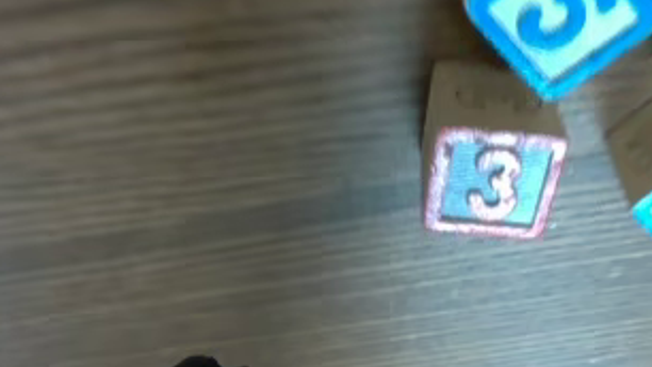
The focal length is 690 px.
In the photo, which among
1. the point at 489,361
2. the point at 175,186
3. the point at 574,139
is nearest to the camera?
the point at 574,139

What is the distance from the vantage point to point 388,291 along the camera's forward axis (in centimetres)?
21.9

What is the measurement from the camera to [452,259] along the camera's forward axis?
0.209 meters

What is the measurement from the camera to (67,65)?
183mm

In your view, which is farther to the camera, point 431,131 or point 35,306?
point 35,306

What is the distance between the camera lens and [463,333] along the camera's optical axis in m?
0.228

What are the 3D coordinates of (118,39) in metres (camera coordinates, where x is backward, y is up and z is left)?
(-0.177, 0.035, 0.049)

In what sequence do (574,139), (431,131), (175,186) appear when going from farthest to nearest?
(175,186), (574,139), (431,131)

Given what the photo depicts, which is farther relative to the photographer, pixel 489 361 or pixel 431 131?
pixel 489 361

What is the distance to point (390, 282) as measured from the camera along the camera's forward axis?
217 mm

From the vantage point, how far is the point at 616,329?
8.68 inches

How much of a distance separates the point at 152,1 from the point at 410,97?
0.065m

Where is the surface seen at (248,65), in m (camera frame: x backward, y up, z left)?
(-0.177, 0.029, 0.018)

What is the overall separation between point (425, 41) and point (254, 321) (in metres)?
0.112

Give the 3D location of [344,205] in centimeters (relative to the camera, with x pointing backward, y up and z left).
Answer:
(-20.1, -0.6, -0.6)

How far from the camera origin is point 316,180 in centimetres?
19.6

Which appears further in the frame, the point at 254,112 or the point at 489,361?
the point at 489,361

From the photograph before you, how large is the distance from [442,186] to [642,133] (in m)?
0.056

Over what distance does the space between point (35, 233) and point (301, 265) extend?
0.076 m

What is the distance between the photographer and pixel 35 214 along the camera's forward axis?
0.701 feet

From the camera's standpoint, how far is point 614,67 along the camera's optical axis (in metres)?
0.165

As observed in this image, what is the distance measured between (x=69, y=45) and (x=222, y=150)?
4.4 centimetres

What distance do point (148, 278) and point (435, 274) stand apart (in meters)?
0.087
